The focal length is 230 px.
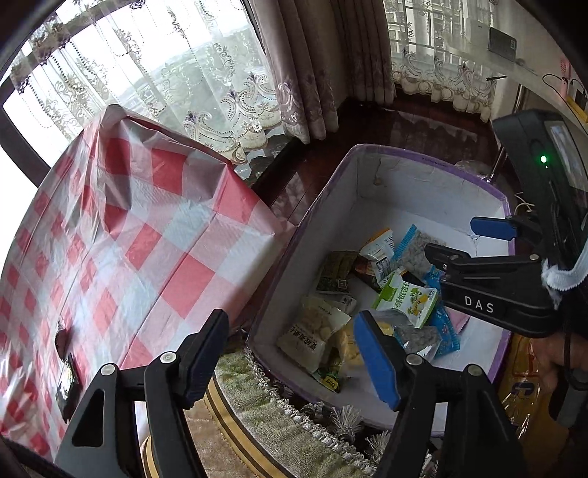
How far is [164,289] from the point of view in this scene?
0.21 metres

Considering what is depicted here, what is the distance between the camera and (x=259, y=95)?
3.034ft

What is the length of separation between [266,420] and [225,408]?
3.1cm

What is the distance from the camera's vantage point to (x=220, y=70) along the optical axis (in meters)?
0.66

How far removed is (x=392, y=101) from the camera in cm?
115.4

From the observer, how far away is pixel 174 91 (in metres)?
0.60

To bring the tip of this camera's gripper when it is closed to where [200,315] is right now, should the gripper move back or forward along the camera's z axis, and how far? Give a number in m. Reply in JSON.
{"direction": "forward", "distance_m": 0.060}

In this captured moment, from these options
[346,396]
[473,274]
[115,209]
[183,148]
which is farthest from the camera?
[115,209]

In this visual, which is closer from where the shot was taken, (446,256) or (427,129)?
(446,256)

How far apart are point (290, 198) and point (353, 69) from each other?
968mm

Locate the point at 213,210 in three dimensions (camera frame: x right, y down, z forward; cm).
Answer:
(-8.6, -5.0, 24.3)

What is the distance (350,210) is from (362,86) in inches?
51.88

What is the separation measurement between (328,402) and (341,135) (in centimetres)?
141.4

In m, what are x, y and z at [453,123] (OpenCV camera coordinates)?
(1.183, -0.946, 1.111)

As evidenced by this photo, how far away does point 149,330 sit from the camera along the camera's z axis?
0.646 feet

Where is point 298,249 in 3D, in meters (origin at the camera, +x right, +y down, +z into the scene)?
(0.010, -0.006, 0.251)

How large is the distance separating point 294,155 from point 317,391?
117.5 centimetres

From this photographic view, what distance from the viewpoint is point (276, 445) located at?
0.10m

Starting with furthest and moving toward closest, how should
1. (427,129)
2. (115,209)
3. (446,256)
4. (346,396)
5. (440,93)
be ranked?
(427,129)
(440,93)
(115,209)
(346,396)
(446,256)

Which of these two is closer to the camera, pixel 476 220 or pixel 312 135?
pixel 476 220

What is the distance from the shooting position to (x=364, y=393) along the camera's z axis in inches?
9.07

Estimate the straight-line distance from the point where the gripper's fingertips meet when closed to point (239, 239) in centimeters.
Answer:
11.2

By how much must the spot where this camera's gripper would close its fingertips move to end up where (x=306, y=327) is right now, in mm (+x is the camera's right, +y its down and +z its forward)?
(20, 56, 138)

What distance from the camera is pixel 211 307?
19.1 cm

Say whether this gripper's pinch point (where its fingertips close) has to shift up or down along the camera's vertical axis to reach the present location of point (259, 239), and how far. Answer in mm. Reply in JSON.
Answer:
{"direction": "up", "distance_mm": 48}

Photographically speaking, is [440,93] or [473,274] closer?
[473,274]

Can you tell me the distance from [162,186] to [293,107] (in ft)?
2.86
